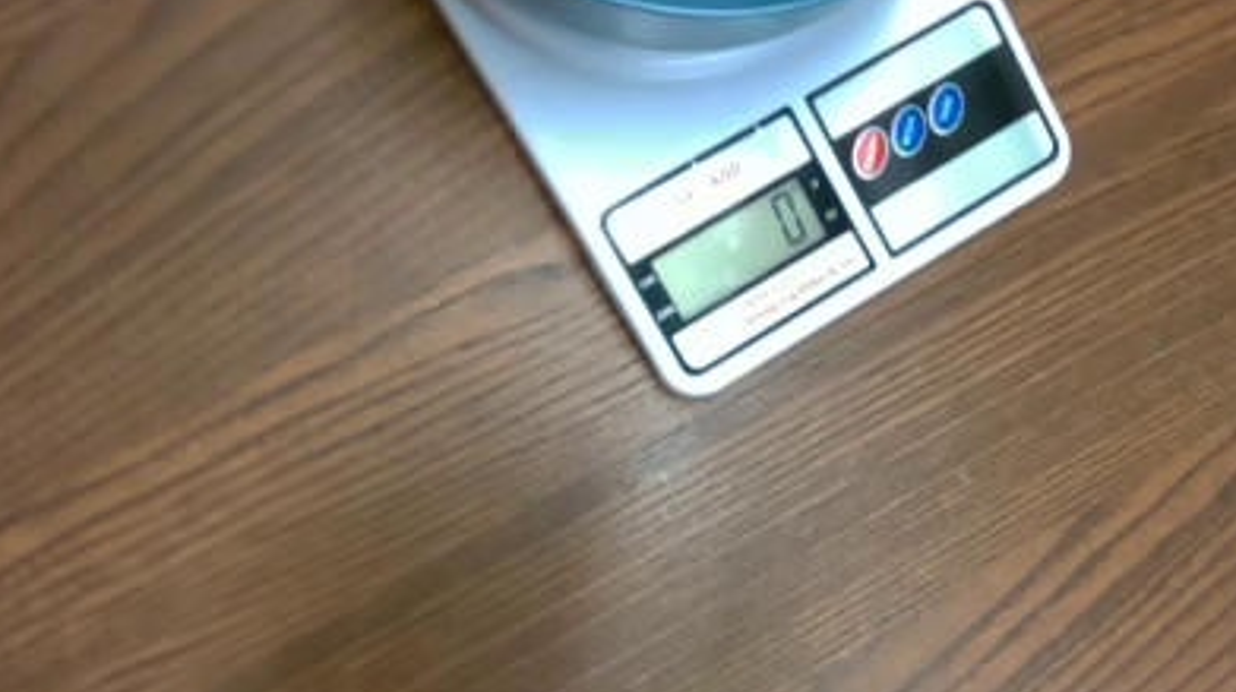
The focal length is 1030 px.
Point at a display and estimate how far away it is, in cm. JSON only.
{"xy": [763, 235], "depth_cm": 30.9}
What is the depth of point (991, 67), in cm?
32.1
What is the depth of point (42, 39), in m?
0.298
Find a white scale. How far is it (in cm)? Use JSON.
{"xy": [776, 169], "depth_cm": 30.9}
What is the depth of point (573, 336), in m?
0.317
